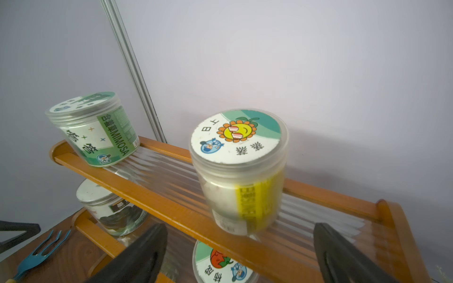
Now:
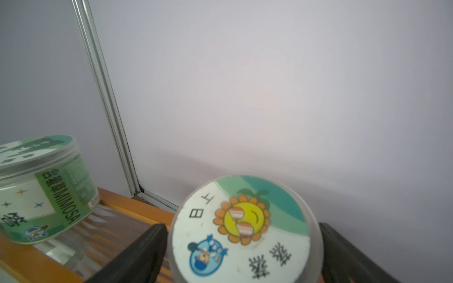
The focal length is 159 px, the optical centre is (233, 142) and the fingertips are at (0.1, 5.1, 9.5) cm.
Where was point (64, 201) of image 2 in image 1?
[117, 139]
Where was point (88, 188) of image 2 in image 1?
[131, 132]
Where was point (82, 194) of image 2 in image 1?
[128, 135]
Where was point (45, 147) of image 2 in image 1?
[99, 99]
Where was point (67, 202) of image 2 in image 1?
[119, 140]
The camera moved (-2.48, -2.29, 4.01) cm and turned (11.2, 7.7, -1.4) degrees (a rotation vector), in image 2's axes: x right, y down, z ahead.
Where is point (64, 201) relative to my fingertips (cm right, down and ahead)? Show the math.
Match in image 1: (117, 139)
Lens distortion: small, but non-square pixels can throw off triangulation
Depth by eye ≈ 15.8 cm
Right of the camera ≈ -16.9 cm
Down from the camera ≈ 5.4 cm
From the fingertips = (right, down, depth) - fingertips = (-16.9, 5.4, 15.8) - (0.1, 5.1, 9.5) = (-17.0, 0.3, 6.3) cm
If I closed now, would that point be between the fingertips? no
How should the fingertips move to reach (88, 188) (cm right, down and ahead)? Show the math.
Match in image 1: (131, 132)
Lens distortion: small, but non-square pixels can throw off triangulation
Depth by eye ≈ 17.9 cm
Right of the camera ≈ -16.4 cm
Down from the camera ≈ 4.8 cm
From the fingertips = (right, down, depth) - fingertips = (-16.4, 4.8, 17.9) - (0.1, 5.1, 9.5) = (-16.5, -0.3, 8.4) cm
If I closed now, would that point be between the fingertips? no
